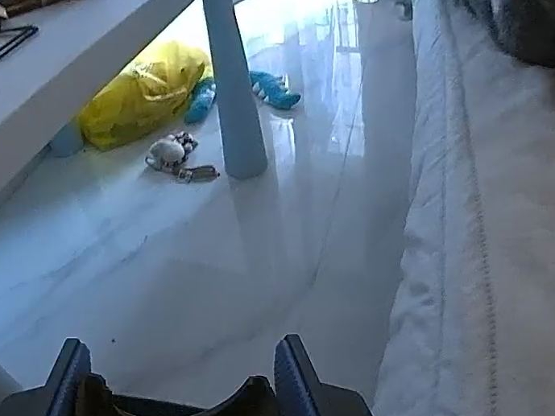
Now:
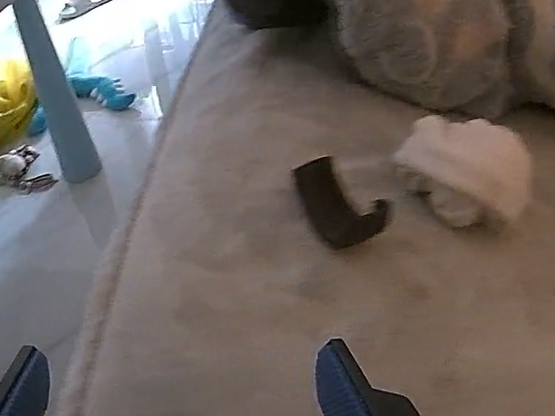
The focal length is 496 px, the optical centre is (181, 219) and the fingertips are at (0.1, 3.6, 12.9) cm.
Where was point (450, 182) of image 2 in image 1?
out of view
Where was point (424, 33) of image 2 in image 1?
out of view
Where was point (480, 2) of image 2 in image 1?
out of view
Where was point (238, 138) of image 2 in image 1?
out of view
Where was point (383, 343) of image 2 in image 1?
out of view
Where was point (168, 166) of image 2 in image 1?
[497, 203]
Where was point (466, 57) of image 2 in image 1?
out of view
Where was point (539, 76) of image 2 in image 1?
out of view
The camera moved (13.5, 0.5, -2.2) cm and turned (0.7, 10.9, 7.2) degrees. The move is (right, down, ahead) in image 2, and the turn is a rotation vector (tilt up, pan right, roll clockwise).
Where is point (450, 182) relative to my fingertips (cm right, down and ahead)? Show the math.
In image 1: out of view, so can't triangulate
Estimated depth: about 18.1 cm
Right of the camera: about 11.0 cm
Down from the camera: about -1.5 cm
From the fingertips = (right, down, depth) - fingertips = (11.0, -1.5, 18.1) - (0.1, 3.6, 12.9) = (10.9, -5.1, 5.2) cm
Between the fingers? no
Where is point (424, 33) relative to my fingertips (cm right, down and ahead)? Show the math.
In image 1: out of view, so can't triangulate
Estimated depth: about 22.3 cm
Right of the camera: about 12.6 cm
Down from the camera: about -9.7 cm
From the fingertips = (right, down, depth) - fingertips = (12.6, -9.7, 22.3) - (0.1, 3.6, 12.9) = (12.5, -13.3, 9.4) cm
Between the fingers? no
